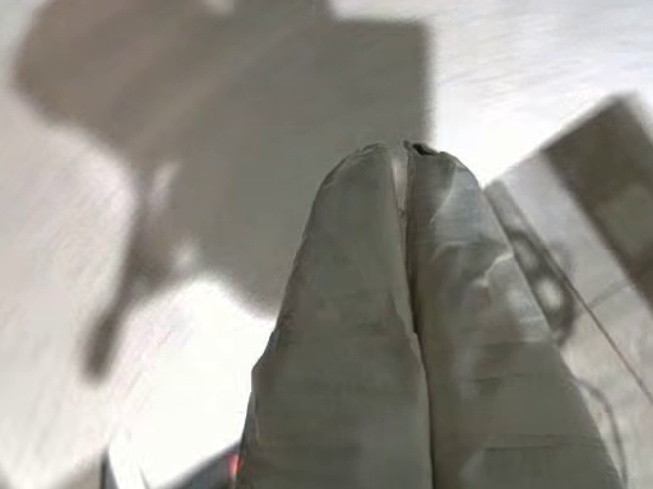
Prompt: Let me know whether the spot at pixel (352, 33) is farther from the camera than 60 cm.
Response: nope

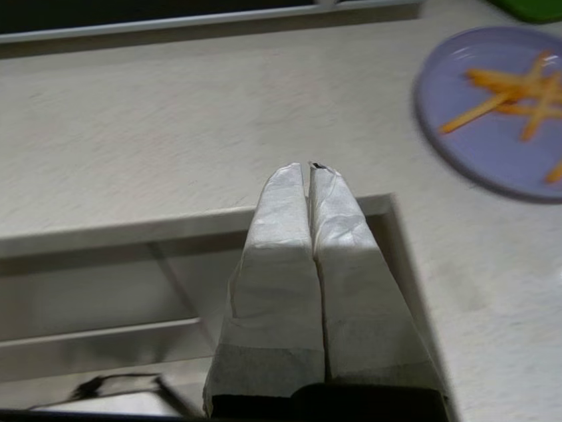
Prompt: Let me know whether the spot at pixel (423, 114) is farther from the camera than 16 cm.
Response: yep

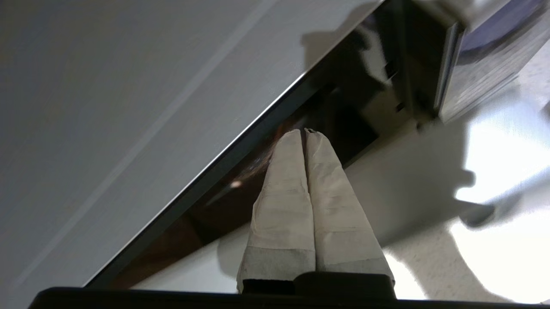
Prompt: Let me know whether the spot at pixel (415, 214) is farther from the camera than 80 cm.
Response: nope

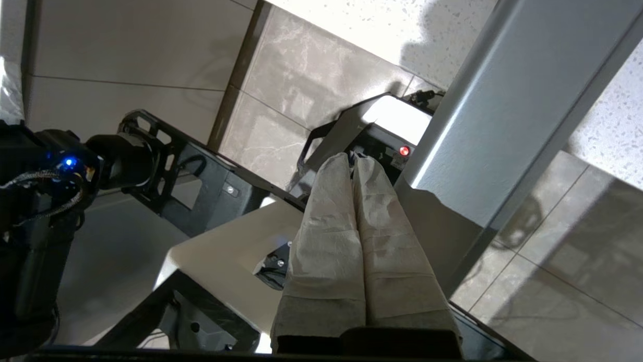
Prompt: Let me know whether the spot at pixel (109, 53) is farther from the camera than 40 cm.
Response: yep

